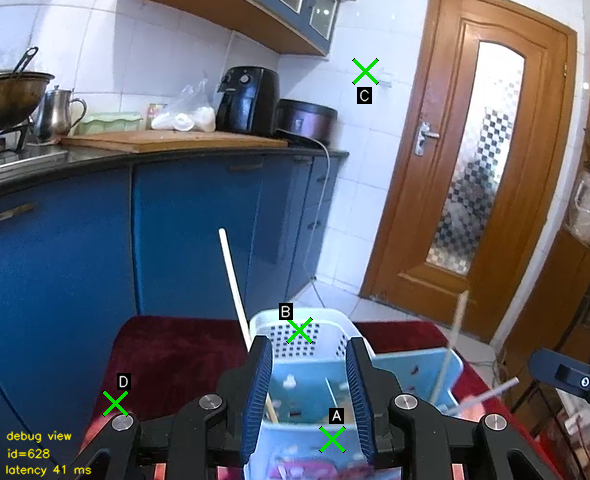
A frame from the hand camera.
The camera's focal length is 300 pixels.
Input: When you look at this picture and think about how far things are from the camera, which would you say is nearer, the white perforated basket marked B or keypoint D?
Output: keypoint D
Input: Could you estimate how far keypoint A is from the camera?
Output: 16.5 centimeters
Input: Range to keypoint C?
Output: 138.5 centimeters
